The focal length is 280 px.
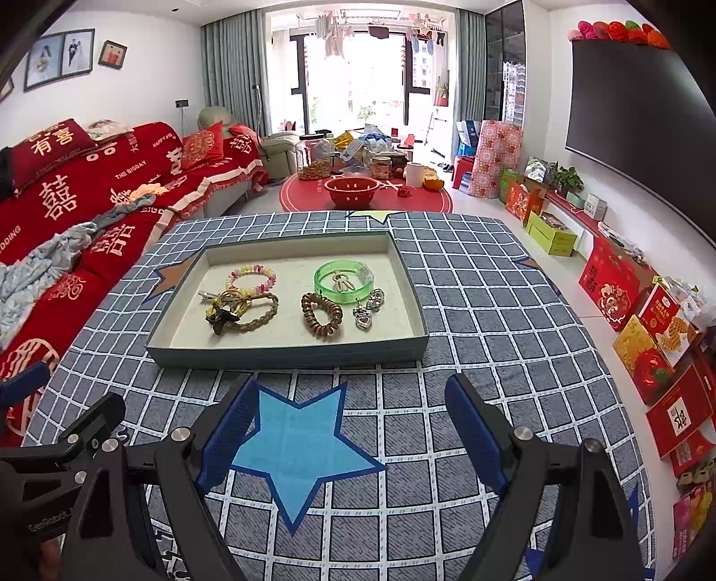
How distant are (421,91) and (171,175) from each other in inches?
162.70

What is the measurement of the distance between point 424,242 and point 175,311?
38.9cm

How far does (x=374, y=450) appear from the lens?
7.69 inches

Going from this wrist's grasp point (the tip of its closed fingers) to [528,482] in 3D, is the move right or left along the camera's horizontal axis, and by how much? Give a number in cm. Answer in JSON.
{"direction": "right", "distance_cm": 4.4}

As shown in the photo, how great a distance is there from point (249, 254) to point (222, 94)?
11.440 feet

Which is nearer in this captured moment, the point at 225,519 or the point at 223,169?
the point at 225,519

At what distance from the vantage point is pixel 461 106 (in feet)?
8.02

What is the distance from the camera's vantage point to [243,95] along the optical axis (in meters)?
2.41

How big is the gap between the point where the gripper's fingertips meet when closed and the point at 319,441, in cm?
10.6

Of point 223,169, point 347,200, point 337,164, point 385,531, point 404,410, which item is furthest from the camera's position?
point 223,169

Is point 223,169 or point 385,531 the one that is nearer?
point 385,531

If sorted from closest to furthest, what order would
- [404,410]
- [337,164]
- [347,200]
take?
[404,410] → [347,200] → [337,164]

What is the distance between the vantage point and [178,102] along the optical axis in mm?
1862

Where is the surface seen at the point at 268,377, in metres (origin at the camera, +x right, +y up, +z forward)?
(-0.078, -0.069, 0.249)

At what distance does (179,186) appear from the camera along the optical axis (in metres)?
1.29

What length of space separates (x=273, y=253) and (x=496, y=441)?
0.39 meters

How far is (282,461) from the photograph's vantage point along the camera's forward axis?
0.613ft

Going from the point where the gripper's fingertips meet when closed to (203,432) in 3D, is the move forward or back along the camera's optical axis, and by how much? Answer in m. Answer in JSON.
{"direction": "back", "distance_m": 0.060}

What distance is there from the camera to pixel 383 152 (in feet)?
3.92

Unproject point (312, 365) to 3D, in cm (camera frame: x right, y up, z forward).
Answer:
(-3.6, -5.7, 25.3)

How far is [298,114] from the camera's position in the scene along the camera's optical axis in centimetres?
381.4

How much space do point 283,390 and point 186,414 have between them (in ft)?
0.33

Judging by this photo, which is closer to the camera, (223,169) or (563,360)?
(563,360)

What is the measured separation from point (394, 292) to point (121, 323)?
40.2 centimetres

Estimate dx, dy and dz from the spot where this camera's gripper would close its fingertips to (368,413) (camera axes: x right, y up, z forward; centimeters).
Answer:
(1.4, -5.5, 9.1)

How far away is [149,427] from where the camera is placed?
19.6 centimetres

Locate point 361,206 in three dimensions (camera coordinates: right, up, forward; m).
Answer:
(0.034, 0.319, 0.846)
